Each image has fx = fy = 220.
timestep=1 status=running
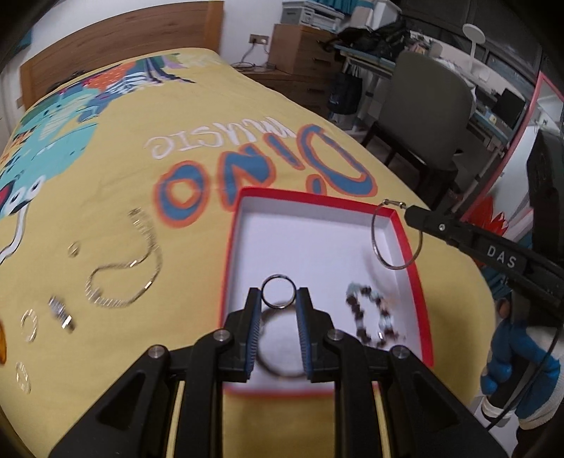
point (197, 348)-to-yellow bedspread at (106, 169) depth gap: 20 centimetres
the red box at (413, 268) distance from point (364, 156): 30 centimetres
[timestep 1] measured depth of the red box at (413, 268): 21 centimetres
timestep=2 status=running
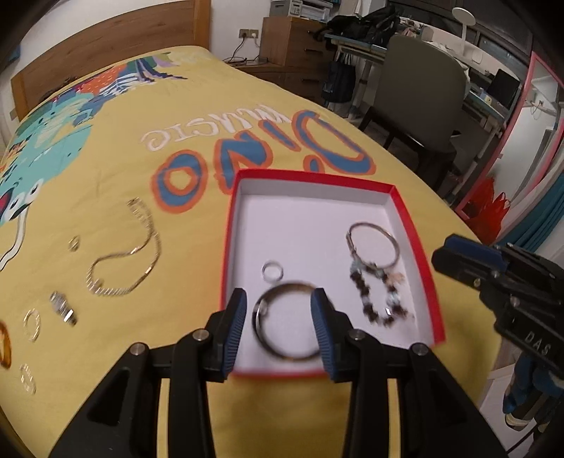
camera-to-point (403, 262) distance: 23 centimetres
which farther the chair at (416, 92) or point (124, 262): The chair at (416, 92)
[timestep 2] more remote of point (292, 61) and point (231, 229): Point (292, 61)
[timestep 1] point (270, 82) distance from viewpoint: 123 centimetres
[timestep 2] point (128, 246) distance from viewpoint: 19 centimetres
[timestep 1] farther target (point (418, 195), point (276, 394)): Point (418, 195)
